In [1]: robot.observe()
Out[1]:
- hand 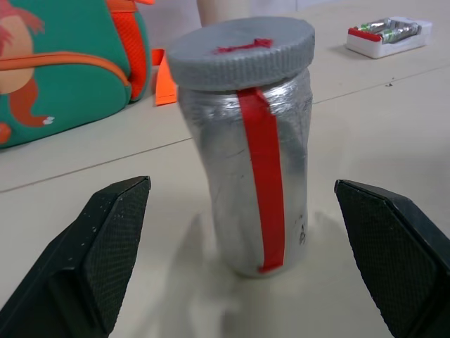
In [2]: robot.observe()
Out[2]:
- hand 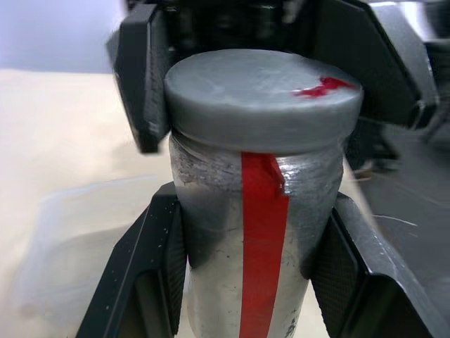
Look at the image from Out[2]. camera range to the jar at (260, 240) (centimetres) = 6.4
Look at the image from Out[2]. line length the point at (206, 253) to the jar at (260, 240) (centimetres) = 1.6
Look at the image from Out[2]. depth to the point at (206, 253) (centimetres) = 7.2
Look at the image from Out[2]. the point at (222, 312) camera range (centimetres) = 8.1
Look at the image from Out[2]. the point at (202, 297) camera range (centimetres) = 8.4
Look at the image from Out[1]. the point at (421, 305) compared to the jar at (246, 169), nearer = point at (421, 305)
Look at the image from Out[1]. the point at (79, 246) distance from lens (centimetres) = 6.1
